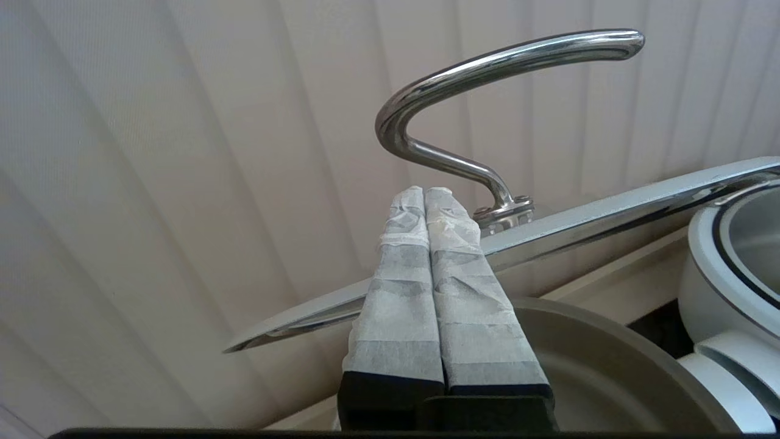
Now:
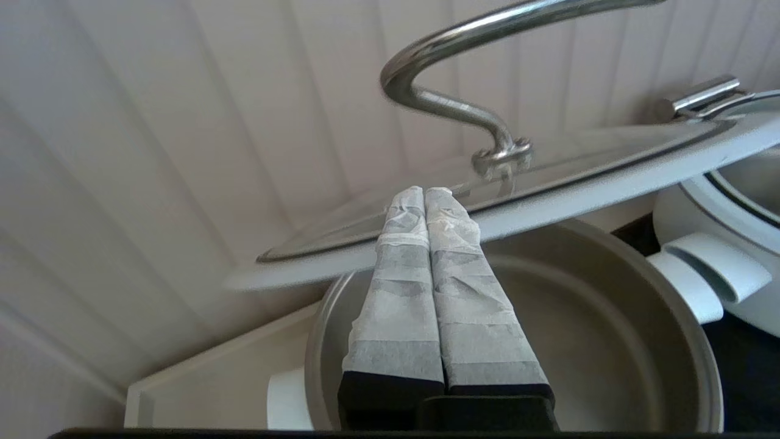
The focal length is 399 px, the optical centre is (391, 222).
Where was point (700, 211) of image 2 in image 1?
[732, 308]
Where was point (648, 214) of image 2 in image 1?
[672, 303]
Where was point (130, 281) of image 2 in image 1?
[139, 381]
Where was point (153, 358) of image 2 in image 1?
out of view
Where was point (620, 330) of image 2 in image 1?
out of view
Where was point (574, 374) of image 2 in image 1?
out of view
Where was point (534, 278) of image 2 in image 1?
[558, 374]
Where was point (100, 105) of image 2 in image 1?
[125, 214]
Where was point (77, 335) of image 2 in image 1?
hidden
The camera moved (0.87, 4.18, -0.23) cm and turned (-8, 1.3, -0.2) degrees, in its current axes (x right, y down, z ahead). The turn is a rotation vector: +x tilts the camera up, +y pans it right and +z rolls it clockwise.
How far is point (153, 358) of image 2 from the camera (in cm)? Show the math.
Match in image 1: out of view, so can't triangulate
Depth: about 48.0 cm
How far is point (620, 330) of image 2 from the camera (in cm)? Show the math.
Match in image 1: out of view, so can't triangulate
Depth: about 39.5 cm
